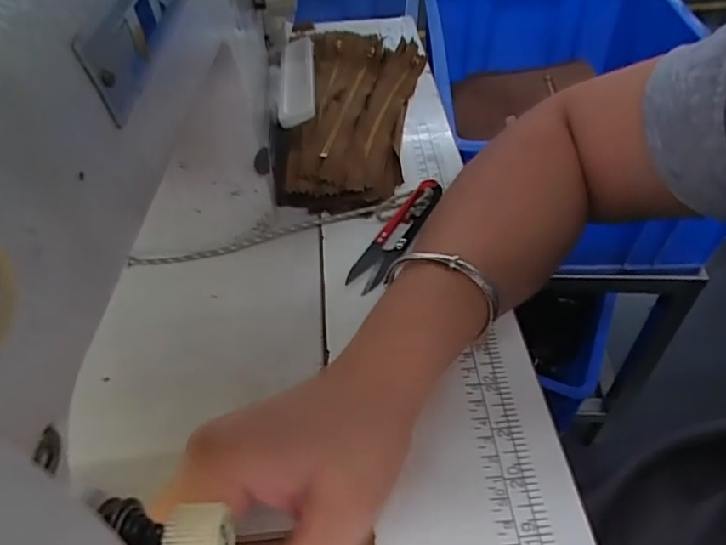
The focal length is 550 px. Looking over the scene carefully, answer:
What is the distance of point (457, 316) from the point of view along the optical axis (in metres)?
0.262

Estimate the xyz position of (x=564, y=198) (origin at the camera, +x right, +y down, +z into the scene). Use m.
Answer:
(0.118, -0.043, 0.324)

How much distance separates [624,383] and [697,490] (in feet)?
1.625

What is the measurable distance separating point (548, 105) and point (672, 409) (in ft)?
3.429

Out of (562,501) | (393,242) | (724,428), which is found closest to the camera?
(562,501)

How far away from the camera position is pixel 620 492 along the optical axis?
1.266ft

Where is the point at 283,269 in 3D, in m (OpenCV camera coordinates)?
(-0.051, -0.002, 0.354)

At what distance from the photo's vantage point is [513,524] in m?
0.243

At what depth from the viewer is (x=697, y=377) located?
114.5 cm

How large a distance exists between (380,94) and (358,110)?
0.147 feet

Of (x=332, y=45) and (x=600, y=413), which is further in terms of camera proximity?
(x=600, y=413)

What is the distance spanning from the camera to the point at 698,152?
267mm

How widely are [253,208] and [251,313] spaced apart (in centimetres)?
7.2

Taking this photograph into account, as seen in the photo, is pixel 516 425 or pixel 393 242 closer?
pixel 516 425

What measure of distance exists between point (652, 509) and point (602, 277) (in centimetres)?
36.0

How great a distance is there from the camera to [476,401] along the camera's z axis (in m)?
0.285

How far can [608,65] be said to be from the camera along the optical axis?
92.5 centimetres

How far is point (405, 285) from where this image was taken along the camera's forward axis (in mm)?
271

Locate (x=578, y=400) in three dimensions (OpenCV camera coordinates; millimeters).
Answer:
(298, 178, 763)

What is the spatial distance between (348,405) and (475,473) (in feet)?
0.268

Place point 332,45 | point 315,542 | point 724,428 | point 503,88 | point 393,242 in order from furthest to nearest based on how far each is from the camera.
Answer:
point 503,88 > point 332,45 > point 724,428 > point 393,242 > point 315,542

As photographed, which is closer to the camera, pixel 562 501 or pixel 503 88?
pixel 562 501

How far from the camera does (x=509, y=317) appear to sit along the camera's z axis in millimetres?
309
